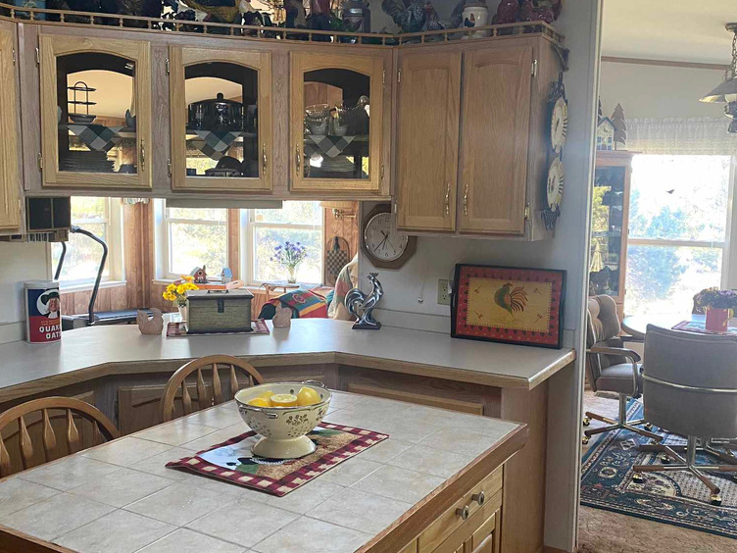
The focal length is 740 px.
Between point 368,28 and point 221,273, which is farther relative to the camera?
point 221,273

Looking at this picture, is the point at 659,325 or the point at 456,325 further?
the point at 659,325

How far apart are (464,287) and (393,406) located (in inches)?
45.3

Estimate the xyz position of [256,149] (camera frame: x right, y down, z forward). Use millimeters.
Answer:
(-470, -532, 3084)

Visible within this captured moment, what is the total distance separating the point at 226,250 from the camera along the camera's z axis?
25.3 ft

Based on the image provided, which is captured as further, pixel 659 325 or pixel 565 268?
pixel 659 325

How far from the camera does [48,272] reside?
3281 millimetres

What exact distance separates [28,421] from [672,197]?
222 inches

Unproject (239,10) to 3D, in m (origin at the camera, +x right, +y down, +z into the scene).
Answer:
(-0.54, -1.11, 3.07)

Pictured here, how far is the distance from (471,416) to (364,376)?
921mm

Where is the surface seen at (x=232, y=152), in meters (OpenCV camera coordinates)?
(-0.57, -0.52, 3.08)

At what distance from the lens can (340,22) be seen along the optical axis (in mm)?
3192

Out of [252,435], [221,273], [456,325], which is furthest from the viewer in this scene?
[221,273]

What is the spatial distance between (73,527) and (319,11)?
2.42 m

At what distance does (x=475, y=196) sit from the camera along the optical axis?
118 inches

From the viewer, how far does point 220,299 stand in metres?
3.37

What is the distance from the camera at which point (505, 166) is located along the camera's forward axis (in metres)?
2.93

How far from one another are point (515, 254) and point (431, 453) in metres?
1.58

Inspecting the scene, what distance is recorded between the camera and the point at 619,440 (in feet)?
15.8

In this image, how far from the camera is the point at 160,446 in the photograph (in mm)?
1890

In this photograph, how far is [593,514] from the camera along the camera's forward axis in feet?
12.2

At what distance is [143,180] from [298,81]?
29.9 inches

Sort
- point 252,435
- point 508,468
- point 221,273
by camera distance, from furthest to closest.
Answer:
point 221,273 > point 508,468 > point 252,435
